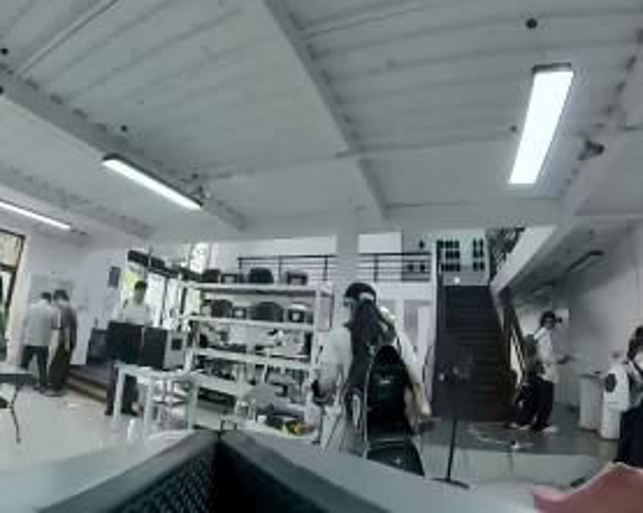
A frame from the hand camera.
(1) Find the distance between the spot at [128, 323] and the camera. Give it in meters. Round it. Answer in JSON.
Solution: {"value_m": 3.51}
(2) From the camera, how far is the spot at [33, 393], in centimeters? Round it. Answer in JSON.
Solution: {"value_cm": 369}
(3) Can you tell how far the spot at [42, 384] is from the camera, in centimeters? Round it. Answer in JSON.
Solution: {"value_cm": 404}
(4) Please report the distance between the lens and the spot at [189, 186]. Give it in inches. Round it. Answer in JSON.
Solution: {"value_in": 147}
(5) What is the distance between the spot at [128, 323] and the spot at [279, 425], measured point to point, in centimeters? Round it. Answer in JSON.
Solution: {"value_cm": 233}
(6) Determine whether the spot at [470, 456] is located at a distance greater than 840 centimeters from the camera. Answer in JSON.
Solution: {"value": false}
